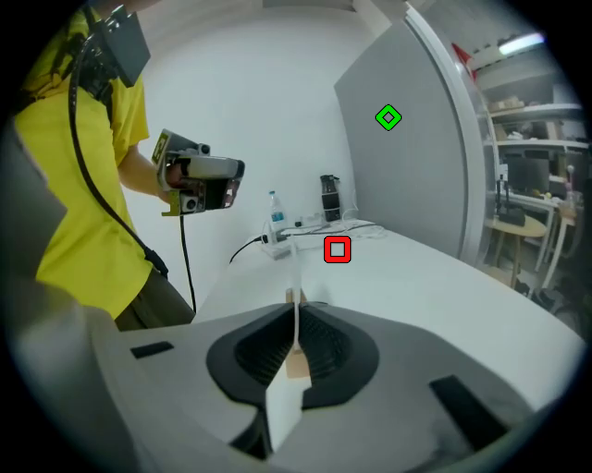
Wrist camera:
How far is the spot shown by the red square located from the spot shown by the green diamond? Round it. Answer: 50 cm.
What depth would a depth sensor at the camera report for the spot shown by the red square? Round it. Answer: 43 cm.
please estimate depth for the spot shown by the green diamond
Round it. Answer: 35 cm.
